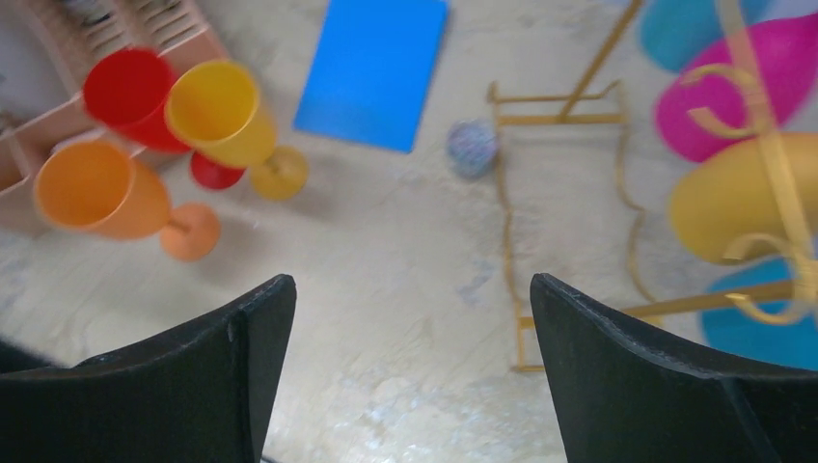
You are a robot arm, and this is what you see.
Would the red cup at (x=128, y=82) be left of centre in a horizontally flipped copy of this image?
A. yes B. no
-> B
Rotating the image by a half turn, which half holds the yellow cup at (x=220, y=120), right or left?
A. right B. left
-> A
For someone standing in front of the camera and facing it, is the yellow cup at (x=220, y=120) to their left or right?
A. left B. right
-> B
